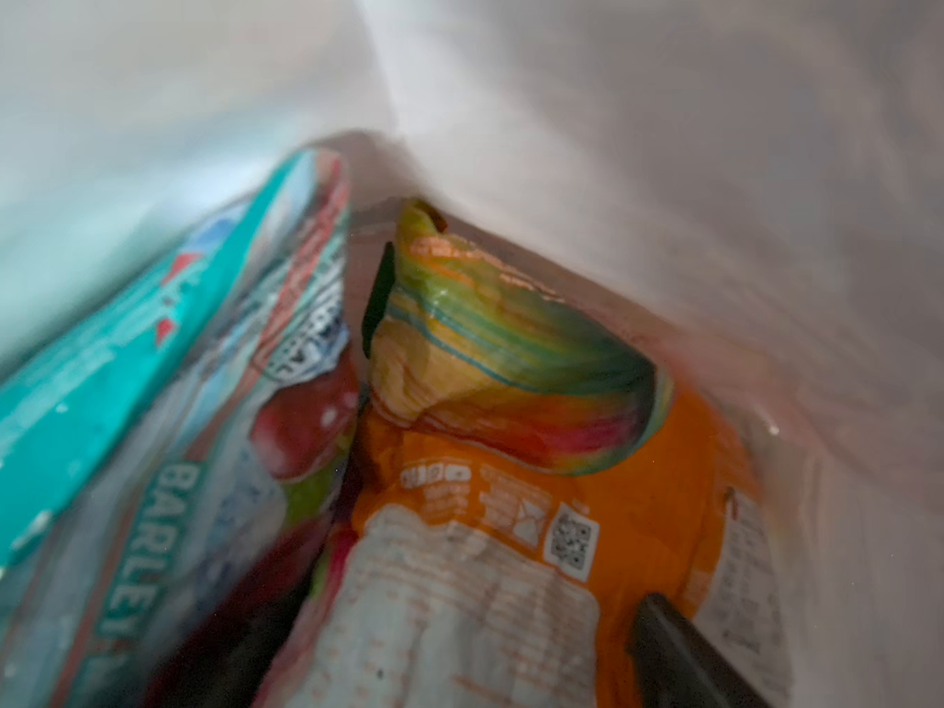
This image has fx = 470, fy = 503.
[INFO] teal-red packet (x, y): column 94, row 464
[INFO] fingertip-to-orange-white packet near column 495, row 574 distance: 0.8 inches
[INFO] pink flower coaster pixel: pink flower coaster not found
